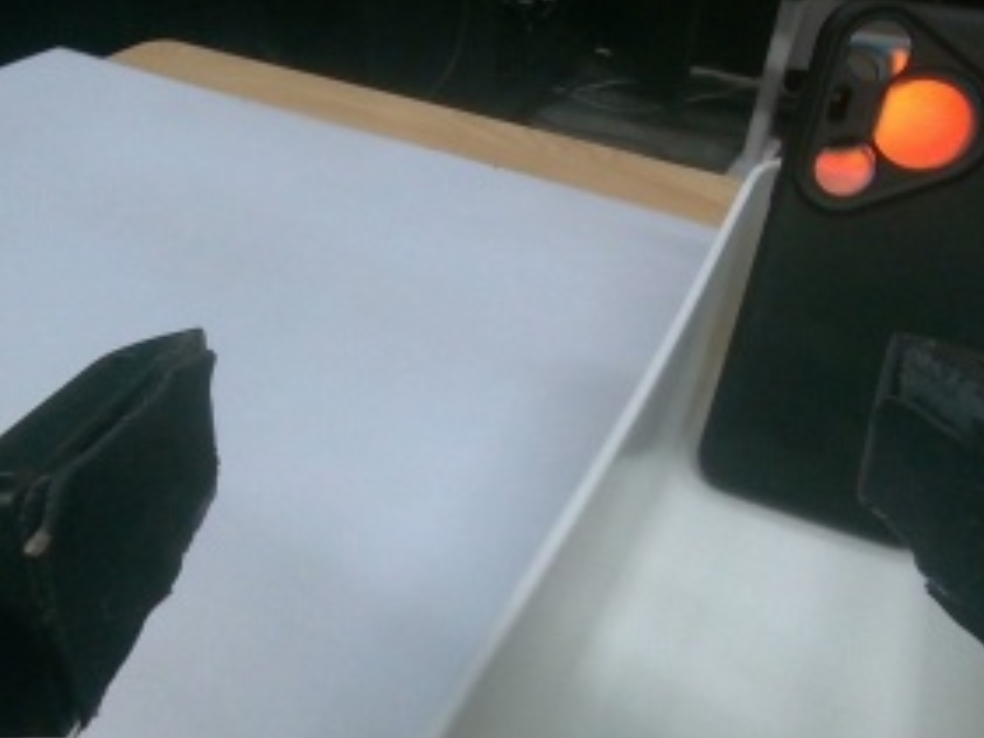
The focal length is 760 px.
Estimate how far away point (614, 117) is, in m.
1.956
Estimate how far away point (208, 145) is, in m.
0.476
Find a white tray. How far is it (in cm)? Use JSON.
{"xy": [716, 624], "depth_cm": 23.1}
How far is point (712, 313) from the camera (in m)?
0.240
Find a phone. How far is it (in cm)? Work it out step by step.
Location: (950, 106)
Edges: (812, 515), (980, 10)
Size in pixels = sqrt((980 - 812)^2 + (515 - 10)^2) = 532 px
Actual size: about 15.6 cm
Distance = focal length * actual size / size in pixels = 760 * 15.6 / 532 = 22.3 cm
